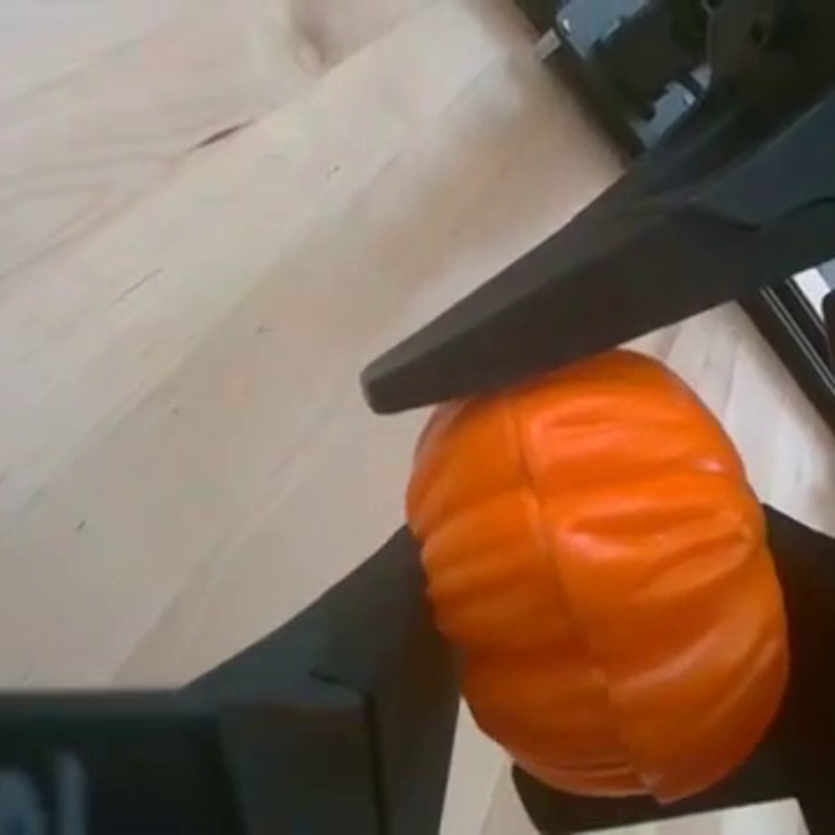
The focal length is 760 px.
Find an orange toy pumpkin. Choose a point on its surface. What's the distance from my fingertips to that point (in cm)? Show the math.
Where the fingertips would meet: at (586, 541), depth ~ 10.9 cm
Orange toy pumpkin: at (585, 511), depth ~ 8.0 cm
Forward = object depth - fingertip depth = 8.0 - 10.9 = -2.9 cm
Right of the fingertips ~ -0.3 cm
Down from the fingertips ~ -0.8 cm
Straight-line distance = sqrt(forward**2 + right**2 + down**2) = sqrt((-2.9)**2 + (-0.3)**2 + (-0.8)**2) = 3.0 cm
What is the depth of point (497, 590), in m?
0.080
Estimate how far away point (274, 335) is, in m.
0.289
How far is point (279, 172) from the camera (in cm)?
31.1
